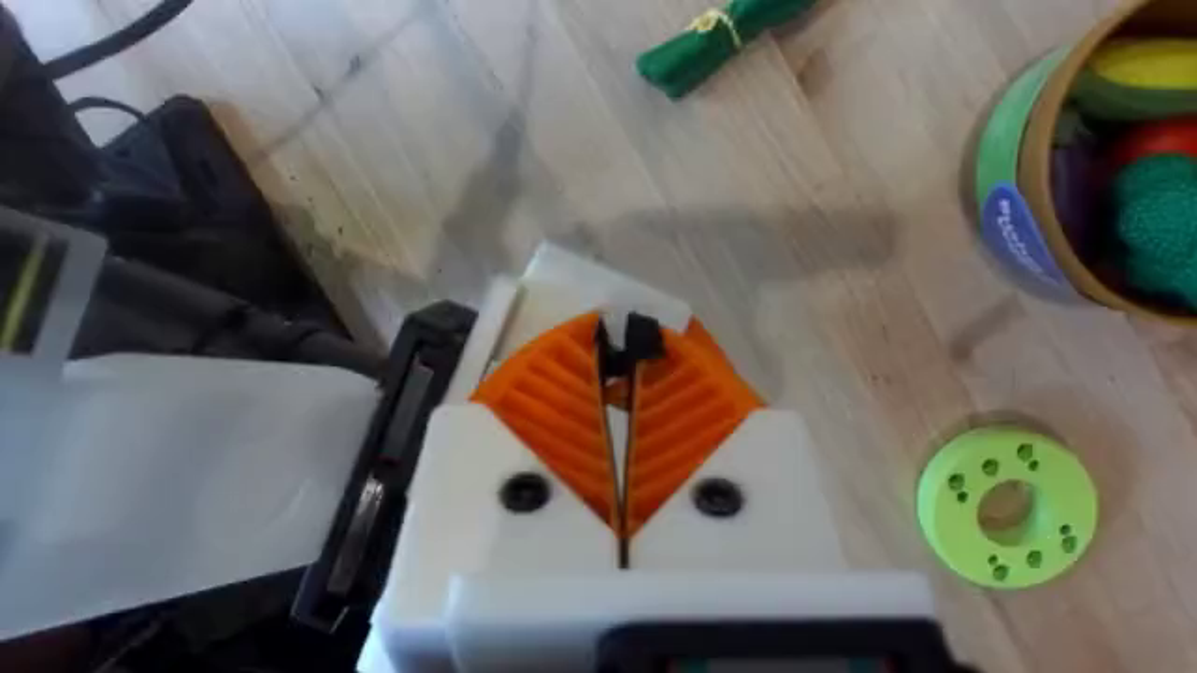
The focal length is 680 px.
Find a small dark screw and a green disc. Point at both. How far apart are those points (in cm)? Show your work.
Small dark screw: pixel (526, 488), depth: about 14.1 cm
Green disc: pixel (1012, 558), depth: about 37.1 cm
Offset across the image: about 25.4 cm
Depth offset = 37.1 - 14.1 = 23.0 cm
Total distance = sqrt(offset across the image^2 + depth offset^2) = sqrt(25.4^2 + 23.0^2) = 34.3 cm
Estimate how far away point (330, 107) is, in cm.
39.0
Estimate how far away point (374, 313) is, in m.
0.402
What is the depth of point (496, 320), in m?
0.199
